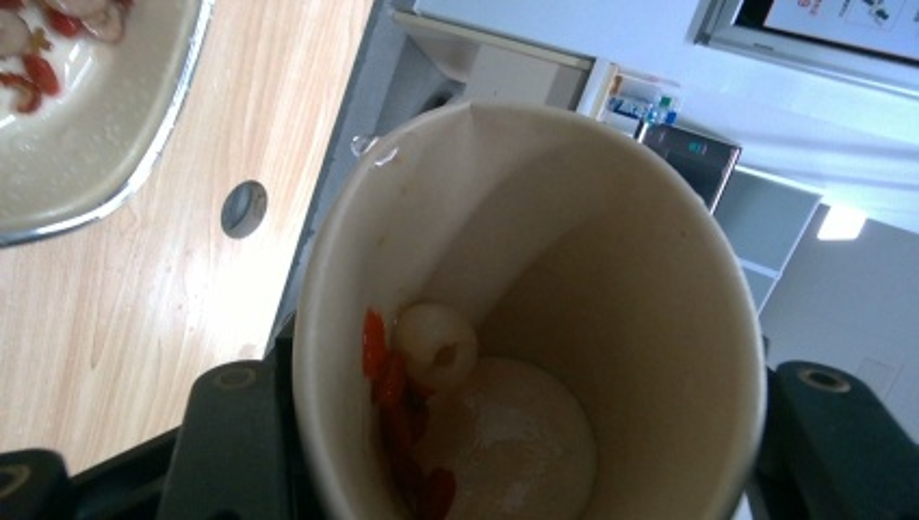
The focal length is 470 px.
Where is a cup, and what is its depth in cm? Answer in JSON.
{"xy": [512, 215], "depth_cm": 11.7}
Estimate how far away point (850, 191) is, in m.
1.677
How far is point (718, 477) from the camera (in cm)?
6.4
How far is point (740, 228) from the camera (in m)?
1.903
